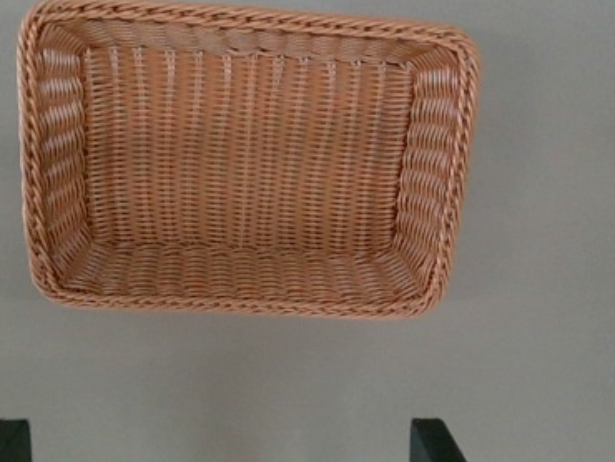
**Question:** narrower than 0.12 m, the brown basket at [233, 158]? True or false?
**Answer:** False.

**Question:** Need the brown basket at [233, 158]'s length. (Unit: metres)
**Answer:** About 0.34 m.

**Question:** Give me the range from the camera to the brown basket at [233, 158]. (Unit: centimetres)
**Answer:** About 55 cm.

